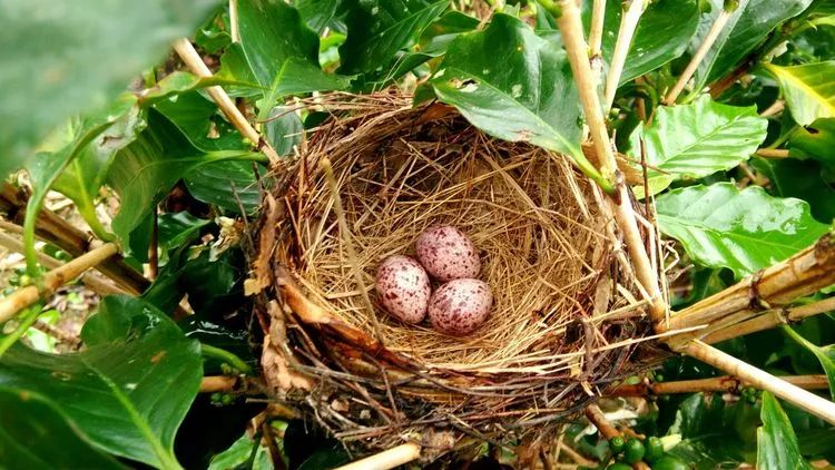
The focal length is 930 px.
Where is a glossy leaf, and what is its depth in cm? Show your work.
Location: (513, 86)
Edge pixels: (451, 42), (595, 172)
Apparent size = √((595 − 451)² + (172 − 42)²) = 194 px
True size ≈ 5.5 cm
Distance = focal length × true size / apparent size = 930 × 5.5 / 194 = 26.4 cm
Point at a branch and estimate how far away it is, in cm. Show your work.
Location: (225, 100)
Edge pixels: (176, 40), (278, 166)
Apparent size = √((278 − 176)² + (166 − 40)²) = 162 px
True size ≈ 4.8 cm
Distance = focal length × true size / apparent size = 930 × 4.8 / 162 = 27.6 cm
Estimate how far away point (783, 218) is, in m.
0.29
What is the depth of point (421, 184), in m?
0.39
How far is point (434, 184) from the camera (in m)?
0.39
